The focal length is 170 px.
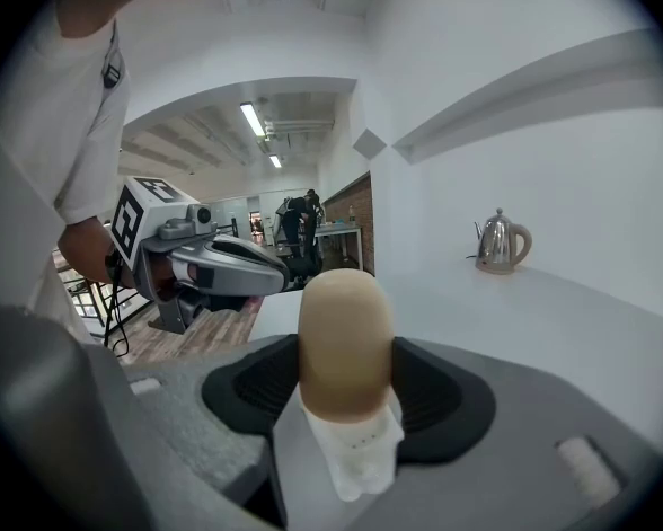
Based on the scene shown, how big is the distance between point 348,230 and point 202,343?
2069mm

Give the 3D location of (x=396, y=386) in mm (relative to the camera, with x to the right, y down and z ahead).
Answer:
(37, 71, 84)

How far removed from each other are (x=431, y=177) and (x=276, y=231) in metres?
2.455

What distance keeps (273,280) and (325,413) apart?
11.7 centimetres

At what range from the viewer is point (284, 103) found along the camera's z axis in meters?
2.144

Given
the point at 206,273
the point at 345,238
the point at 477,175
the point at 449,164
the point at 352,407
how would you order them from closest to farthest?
the point at 352,407 < the point at 206,273 < the point at 477,175 < the point at 449,164 < the point at 345,238

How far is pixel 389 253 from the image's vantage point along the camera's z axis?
3.968 feet

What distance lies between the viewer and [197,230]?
164 mm

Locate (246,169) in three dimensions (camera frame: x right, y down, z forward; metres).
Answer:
(-2.544, -2.769, 4.307)

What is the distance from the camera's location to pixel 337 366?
0.289ft

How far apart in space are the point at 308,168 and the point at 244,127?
2078 millimetres

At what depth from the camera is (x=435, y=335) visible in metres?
0.277

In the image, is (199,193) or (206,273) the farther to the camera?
(199,193)

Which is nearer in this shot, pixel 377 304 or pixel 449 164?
pixel 377 304

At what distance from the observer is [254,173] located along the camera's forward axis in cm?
436.1

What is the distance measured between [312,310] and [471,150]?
3.075ft

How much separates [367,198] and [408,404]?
6.834ft

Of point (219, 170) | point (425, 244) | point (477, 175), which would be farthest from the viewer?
point (219, 170)

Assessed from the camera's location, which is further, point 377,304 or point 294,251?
point 294,251

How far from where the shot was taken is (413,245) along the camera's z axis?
1.137 m

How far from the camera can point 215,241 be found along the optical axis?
173mm

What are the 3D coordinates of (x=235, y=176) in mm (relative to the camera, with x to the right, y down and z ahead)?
(-2895, -2586, 4321)

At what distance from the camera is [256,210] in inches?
182.88
